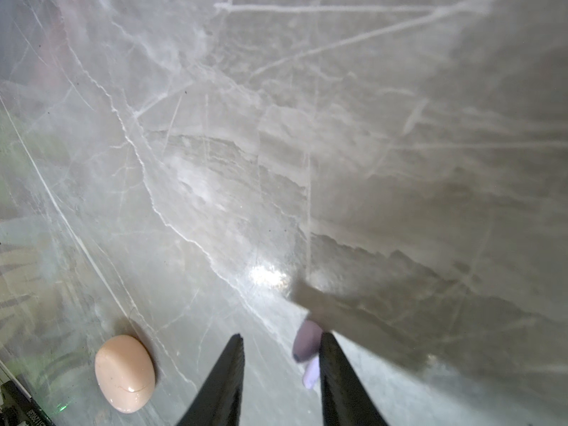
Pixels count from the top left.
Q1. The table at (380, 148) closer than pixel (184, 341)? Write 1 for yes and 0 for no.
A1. 1

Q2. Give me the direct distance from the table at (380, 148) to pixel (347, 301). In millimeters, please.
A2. approx 58 mm

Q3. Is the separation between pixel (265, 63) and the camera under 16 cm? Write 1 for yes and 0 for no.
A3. 1

